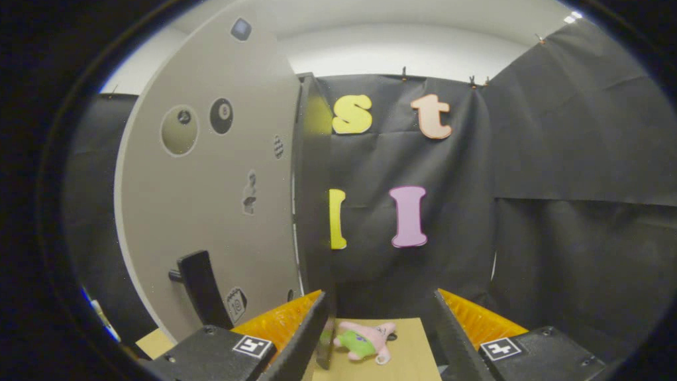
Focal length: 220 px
Let me know the depth of the point at (429, 273). In millimetres, please. Just the number.
880
Tell me how far into the scene the point at (365, 160) sits, measured from the camera. In millimetres, please. Just the number.
975
Is the camera closer to the point at (533, 191) than to the point at (244, 169)? Yes or no?
no
Work out how far the point at (393, 305) is from the camera's viewpoint. In millimetres, please. Just the number.
899
